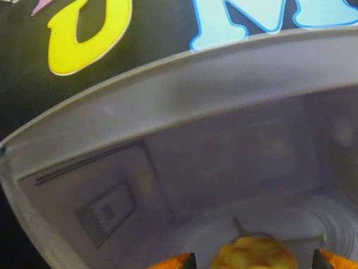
the point at (241, 12) camera distance: 393 mm
measured distance the point at (171, 41) to the point at (119, 15): 189 mm
camera depth of the point at (86, 34): 516 mm
the point at (171, 41) camera depth: 449 mm
